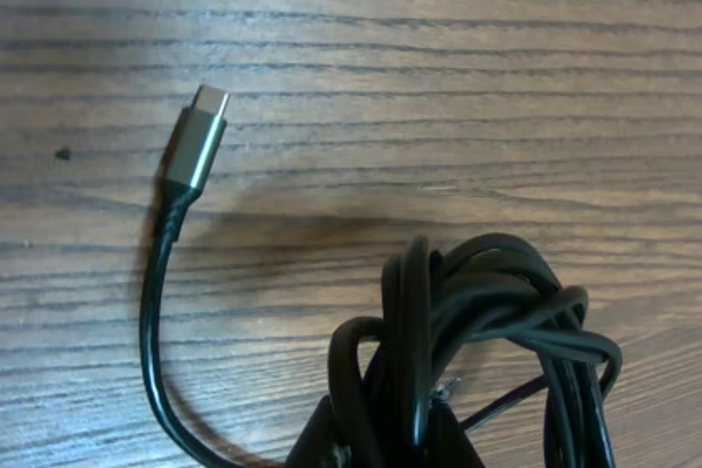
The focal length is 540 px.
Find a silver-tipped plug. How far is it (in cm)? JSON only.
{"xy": [204, 117], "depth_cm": 15.0}
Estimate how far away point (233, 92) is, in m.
0.153
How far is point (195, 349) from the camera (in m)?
0.168
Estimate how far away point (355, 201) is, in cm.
17.9
